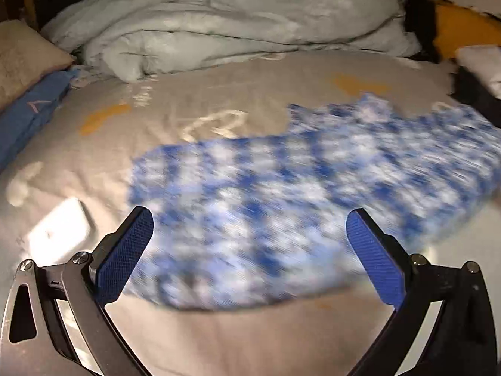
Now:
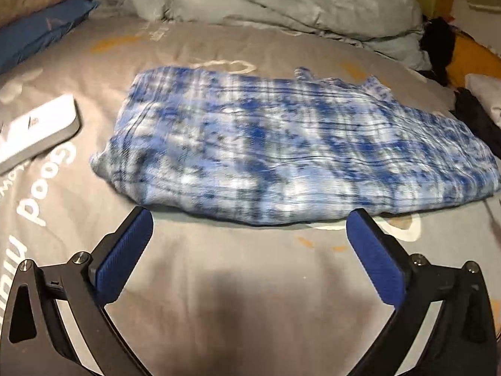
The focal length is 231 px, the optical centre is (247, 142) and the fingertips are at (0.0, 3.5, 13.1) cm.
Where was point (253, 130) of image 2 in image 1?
[255, 210]
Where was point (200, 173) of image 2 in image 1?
[212, 281]
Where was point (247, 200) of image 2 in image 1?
[261, 292]
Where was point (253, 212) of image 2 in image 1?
[269, 301]
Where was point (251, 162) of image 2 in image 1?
[258, 251]
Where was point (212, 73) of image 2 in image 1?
[203, 145]
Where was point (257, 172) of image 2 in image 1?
[266, 260]
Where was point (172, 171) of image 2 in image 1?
[187, 285]
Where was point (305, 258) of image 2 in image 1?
[327, 324]
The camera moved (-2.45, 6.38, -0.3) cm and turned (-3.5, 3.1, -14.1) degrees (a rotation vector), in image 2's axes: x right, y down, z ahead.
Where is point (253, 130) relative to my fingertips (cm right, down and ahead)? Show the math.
Match in image 1: (255, 210)
Lens distortion: small
Corrected for the turn = (255, 210) rotated by (3.5, -3.1, 14.1) degrees = (228, 194)
Shift in y = 194 - 130 = 64 px
Pixels from centre = 194 - 142 = 52 px
Depth = (focal length * move down - pixels from centre * move ahead) / shift = (231 * 6.38 - 52 * (-0.3)) / 64 = (1473.78 - (-15.6)) / 64 = 1489.38 / 64 = 23.3 cm
Right of the camera = (x - centre x) * depth / focal length = (253 - 247) * 23.3 / 231 = 0.6 cm
Down from the camera = (y - centre y) * depth / focal length = (130 - 142) * 23.3 / 231 = -1.2 cm
From the fingertips = (right, down, depth) - fingertips = (0.6, -1.2, 23.3) - (0.0, 3.5, 13.1) = (0.6, -4.7, 10.2) cm
Between the fingers? no
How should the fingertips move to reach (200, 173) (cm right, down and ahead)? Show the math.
Match in image 1: (212, 281)
Lens distortion: too large to triangulate
Estimated depth ~ 16.0 cm
Right of the camera = (x - centre x) * depth / focal length = (200 - 247) * 16.0 / 231 = -3.3 cm
Down from the camera = (y - centre y) * depth / focal length = (173 - 142) * 16.0 / 231 = 2.1 cm
From the fingertips = (right, down, depth) - fingertips = (-3.3, 2.1, 16.0) - (0.0, 3.5, 13.1) = (-3.3, -1.4, 2.9) cm
Between the fingers? no
